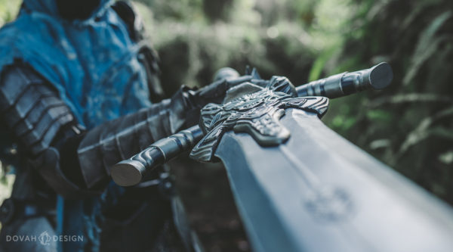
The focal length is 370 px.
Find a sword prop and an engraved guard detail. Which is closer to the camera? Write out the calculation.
Sword prop: pixel (195, 132), depth ≈ 56.6 cm
Engraved guard detail: pixel (254, 114), depth ≈ 49.9 cm
Depths: 49.9 < 56.6
Answer: engraved guard detail
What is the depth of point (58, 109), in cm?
72.5
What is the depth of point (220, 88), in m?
0.662
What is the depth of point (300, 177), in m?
0.384
